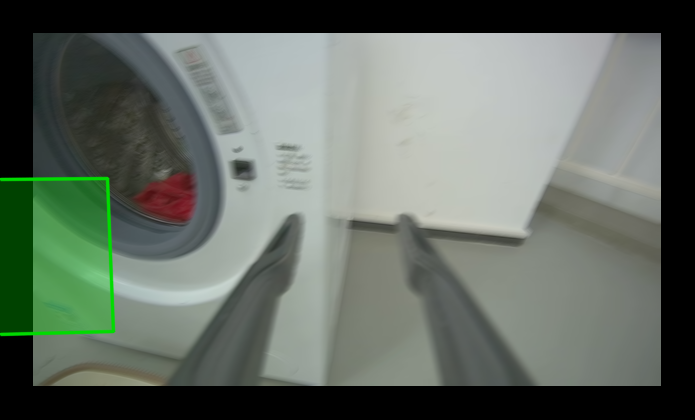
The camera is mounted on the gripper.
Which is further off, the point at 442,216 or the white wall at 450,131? the point at 442,216
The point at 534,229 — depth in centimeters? around 104.9 cm
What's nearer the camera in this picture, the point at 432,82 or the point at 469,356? the point at 469,356
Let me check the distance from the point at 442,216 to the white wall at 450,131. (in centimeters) around 31.9 cm
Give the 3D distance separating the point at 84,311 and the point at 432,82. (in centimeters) around 100.2 cm
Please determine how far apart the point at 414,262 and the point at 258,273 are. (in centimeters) around 5.3 cm
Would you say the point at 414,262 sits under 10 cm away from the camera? yes
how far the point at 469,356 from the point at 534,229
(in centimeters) around 128.0 cm
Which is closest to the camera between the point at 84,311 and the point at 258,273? the point at 258,273
